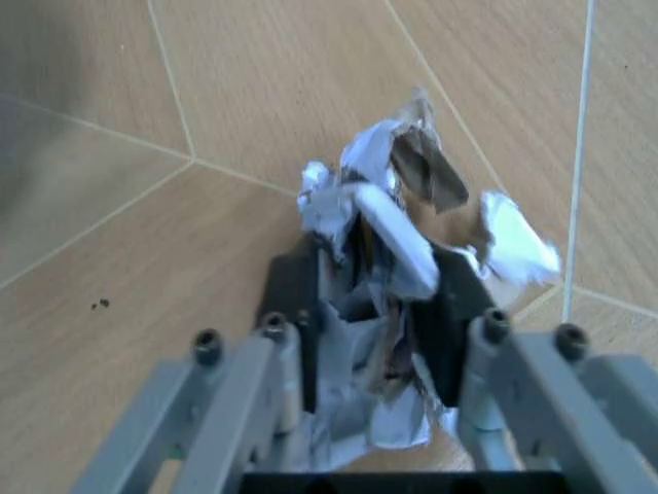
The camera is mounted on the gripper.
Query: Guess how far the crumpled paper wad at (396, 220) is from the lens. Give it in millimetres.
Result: 114
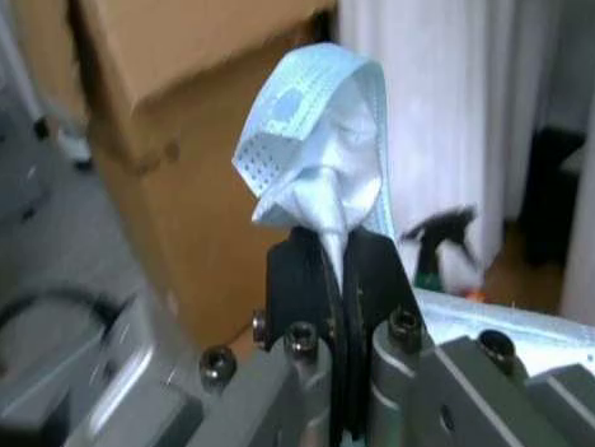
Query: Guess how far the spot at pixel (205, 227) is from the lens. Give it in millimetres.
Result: 664
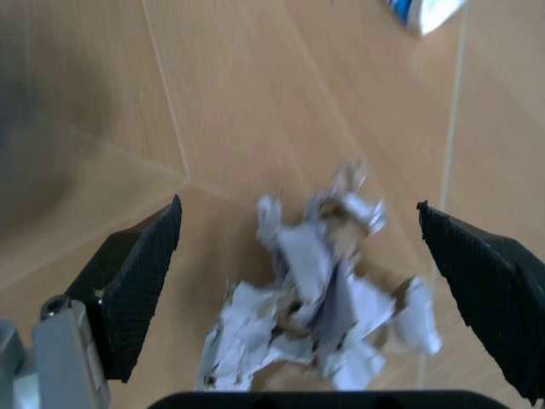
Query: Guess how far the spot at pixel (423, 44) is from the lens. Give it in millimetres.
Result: 276
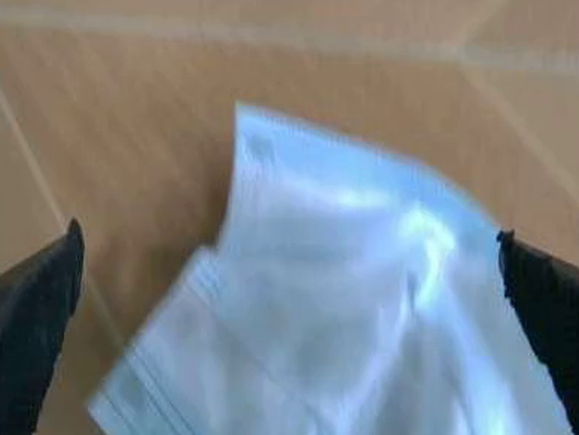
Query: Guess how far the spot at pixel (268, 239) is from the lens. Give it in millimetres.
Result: 168
